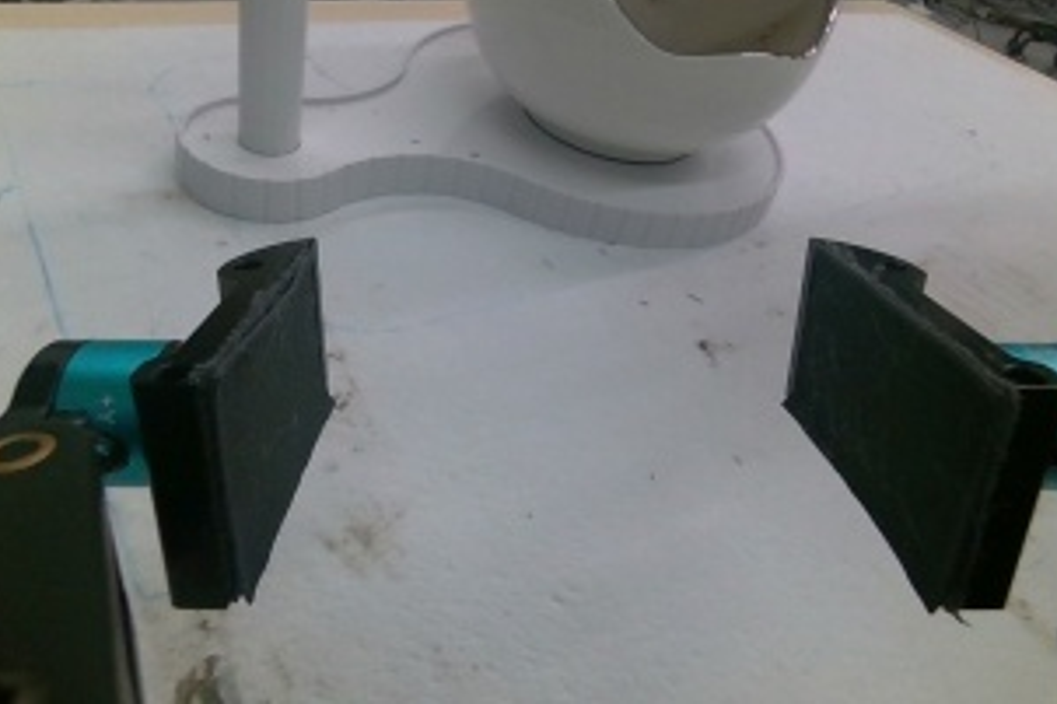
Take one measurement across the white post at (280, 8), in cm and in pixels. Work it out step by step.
Actual size ≈ 1.8 cm
Edges: (243, 8), (306, 8)
Size in the image = 306 - 243 = 63 px
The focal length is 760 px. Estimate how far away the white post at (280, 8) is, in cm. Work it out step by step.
Depth = focal length · actual size / size in the image = 760 · 1.8 / 63 = 21.7 cm
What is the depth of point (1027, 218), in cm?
37.4
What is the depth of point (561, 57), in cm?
25.5
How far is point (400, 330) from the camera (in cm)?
22.0
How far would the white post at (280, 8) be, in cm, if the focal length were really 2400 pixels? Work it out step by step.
Depth = focal length · actual size / size in the image = 2400 · 1.8 / 63 = 68.6 cm
